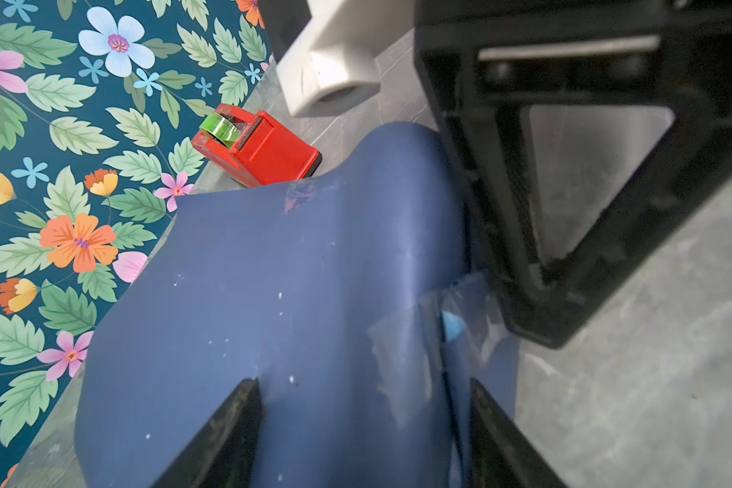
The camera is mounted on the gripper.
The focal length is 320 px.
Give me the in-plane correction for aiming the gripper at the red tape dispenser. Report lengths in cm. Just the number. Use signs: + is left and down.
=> [8.7, -1.3]
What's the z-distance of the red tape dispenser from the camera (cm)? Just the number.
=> 27.1
